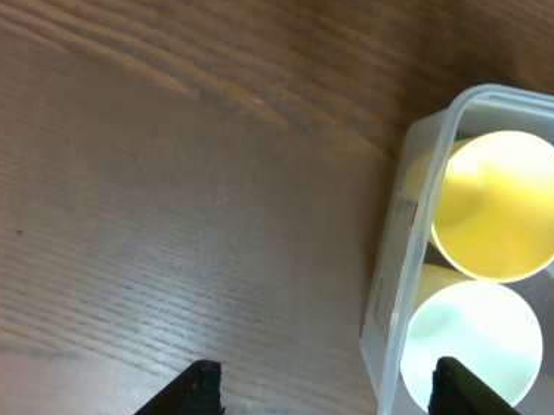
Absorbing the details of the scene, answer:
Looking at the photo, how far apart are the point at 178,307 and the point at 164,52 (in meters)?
0.160

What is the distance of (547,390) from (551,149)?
211 millimetres

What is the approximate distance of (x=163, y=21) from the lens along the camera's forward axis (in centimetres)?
29.5

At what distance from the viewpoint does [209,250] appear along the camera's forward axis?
0.312m

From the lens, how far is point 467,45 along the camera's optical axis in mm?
304

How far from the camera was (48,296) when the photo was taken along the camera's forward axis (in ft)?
1.021

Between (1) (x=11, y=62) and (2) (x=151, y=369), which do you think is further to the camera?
(2) (x=151, y=369)

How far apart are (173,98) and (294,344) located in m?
0.177

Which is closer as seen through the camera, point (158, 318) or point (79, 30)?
point (79, 30)

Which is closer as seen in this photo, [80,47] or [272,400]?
[80,47]

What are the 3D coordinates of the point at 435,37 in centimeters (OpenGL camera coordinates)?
(10.2, 10.9, -30.2)

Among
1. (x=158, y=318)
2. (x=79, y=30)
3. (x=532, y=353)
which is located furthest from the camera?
(x=158, y=318)

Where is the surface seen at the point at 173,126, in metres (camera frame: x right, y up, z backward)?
(-0.063, 0.050, -0.302)

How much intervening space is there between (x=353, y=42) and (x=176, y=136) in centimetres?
12.6

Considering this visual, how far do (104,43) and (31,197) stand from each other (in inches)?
4.05

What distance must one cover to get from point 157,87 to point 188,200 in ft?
0.232

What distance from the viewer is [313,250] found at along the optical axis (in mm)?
315

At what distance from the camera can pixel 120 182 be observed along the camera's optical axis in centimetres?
30.5

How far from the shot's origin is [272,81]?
30.2cm

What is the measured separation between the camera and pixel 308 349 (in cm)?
32.3

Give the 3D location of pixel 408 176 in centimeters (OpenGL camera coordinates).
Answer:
(7.6, 1.8, -27.0)

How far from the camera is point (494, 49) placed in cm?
30.5

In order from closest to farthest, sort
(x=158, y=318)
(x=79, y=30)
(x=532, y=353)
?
(x=532, y=353)
(x=79, y=30)
(x=158, y=318)
